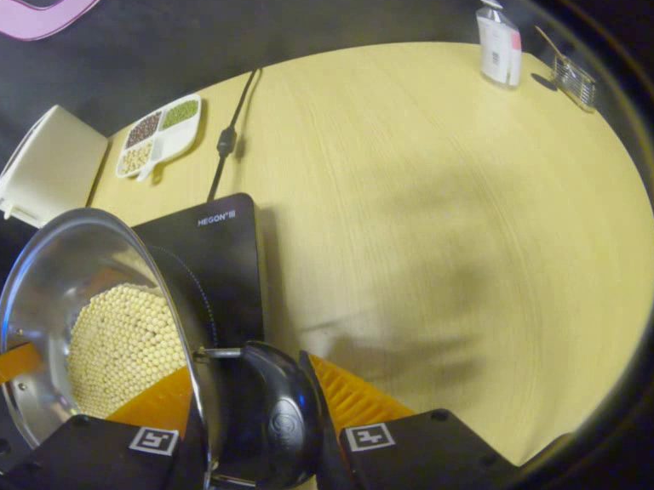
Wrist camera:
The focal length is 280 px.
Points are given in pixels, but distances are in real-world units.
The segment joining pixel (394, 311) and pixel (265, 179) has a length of 18.7 centimeters.
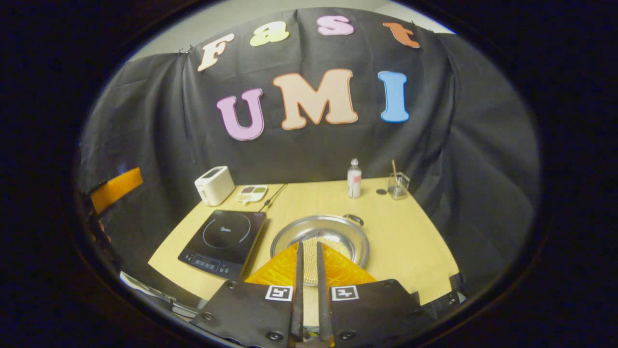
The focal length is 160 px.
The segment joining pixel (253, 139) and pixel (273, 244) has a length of 59.5 centimeters.
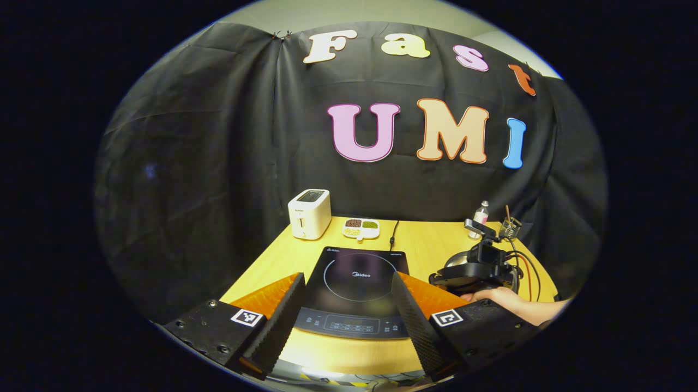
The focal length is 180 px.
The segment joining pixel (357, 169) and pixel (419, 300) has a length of 68.6 centimeters.
